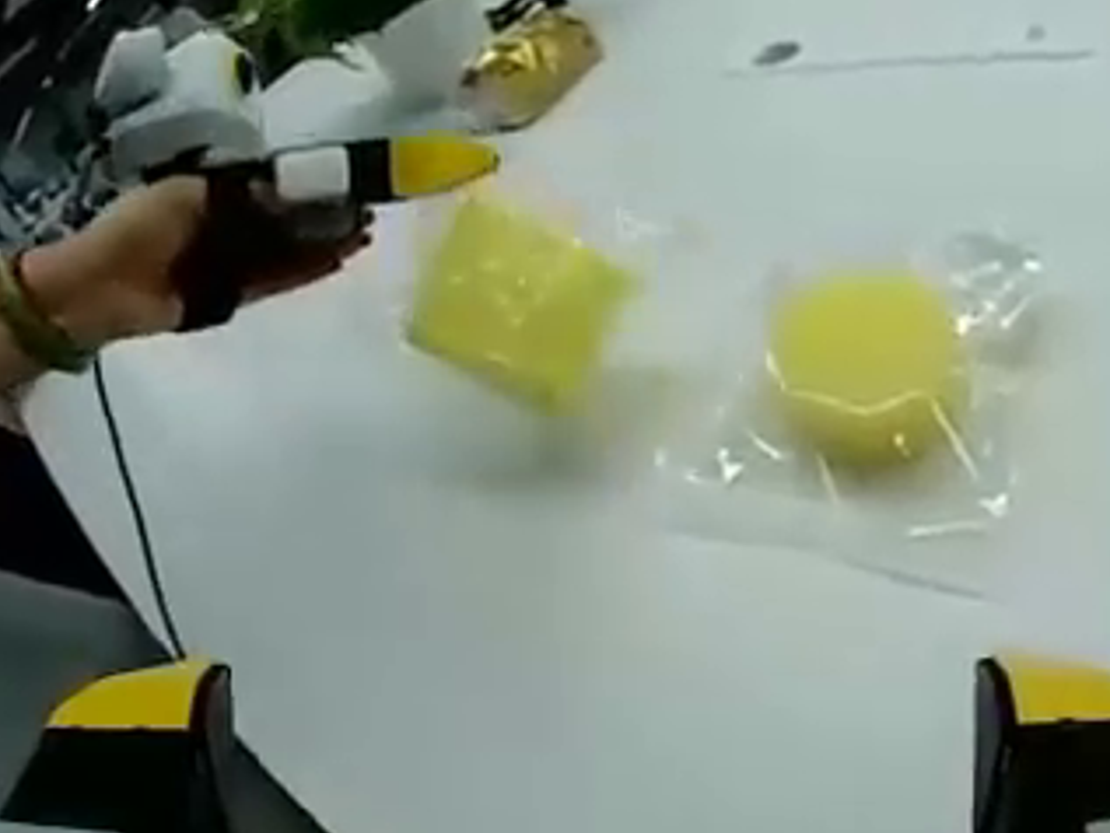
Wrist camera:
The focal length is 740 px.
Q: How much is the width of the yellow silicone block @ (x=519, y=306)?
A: 0.088 m.
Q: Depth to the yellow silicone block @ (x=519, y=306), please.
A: 0.330 m.
